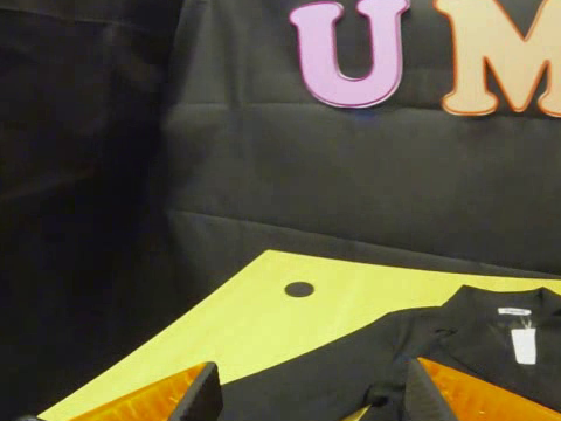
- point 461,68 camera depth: 60.7 centimetres
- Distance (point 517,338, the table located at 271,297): 37.7 centimetres
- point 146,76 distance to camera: 86.9 centimetres
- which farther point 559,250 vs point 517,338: point 559,250
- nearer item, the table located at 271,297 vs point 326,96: the table located at 271,297
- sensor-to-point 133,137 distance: 87.4 centimetres
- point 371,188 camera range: 79.6 centimetres
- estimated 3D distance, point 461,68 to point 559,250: 46.7 centimetres
